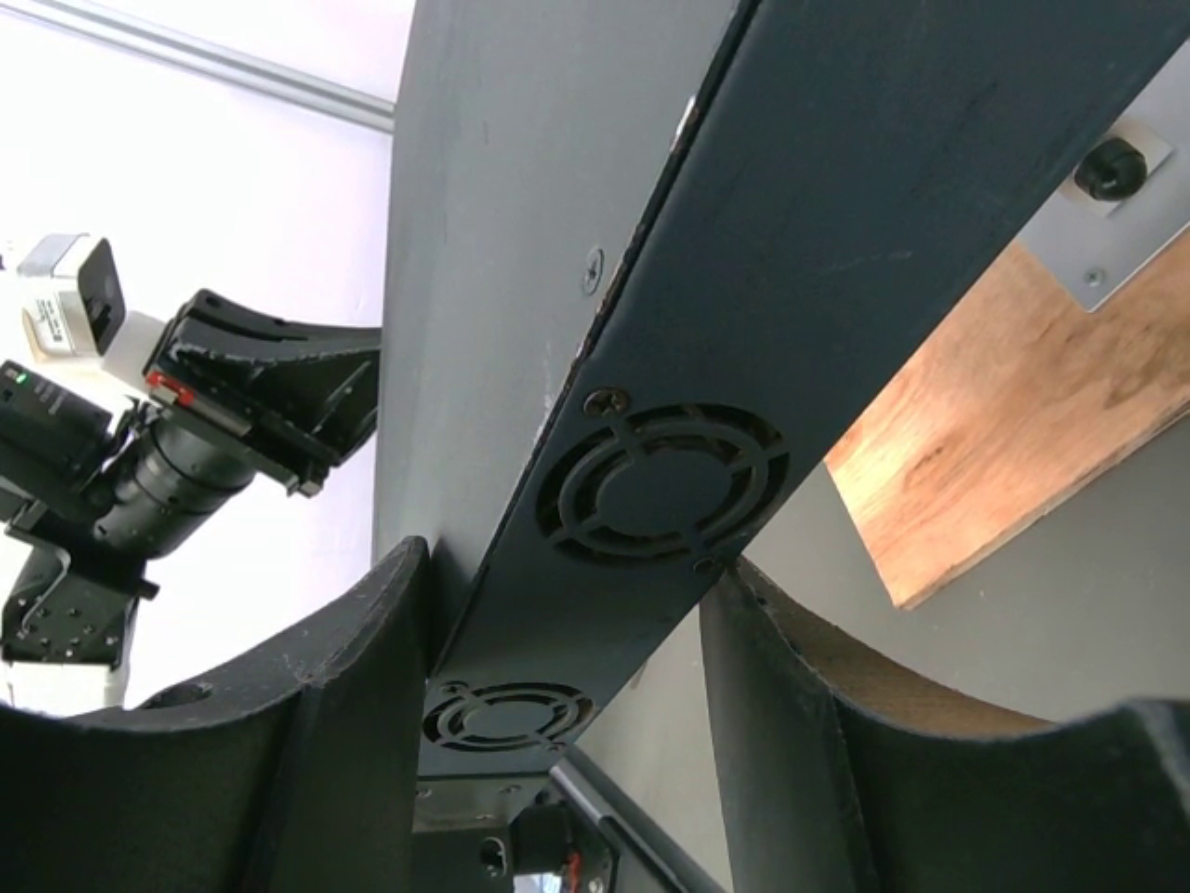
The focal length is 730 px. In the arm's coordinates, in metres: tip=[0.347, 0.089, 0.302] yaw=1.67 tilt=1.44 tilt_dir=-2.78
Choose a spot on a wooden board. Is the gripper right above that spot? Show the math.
Wooden board: at (1031, 391)
Spot straight below the gripper: (576, 551)
Error right in the image ≈ -0.046 m, after correcting for the viewing angle (in raw pixels, the point is right of the landing spot)
Error up in the image ≈ 0.129 m
Image right, in the arm's axes = (cos(yaw), sin(yaw)) = (cos(1.67), sin(1.67)) = (-0.099, 0.995)
Image up, in the arm's axes = (-sin(yaw), cos(yaw)) = (-0.995, -0.099)
Move = error right * image right + error up * image up = -0.046 * (-0.099, 0.995) + 0.129 * (-0.995, -0.099) = (-0.124, -0.059) m
Target = tip + move = (0.347, 0.089) + (-0.124, -0.059) = (0.223, 0.030) m
Distance to move = sqrt((-0.124)^2 + (-0.059)^2) = 0.137 m
Lined up (within 0.02 m)? 0.137 >= 0.02, so no
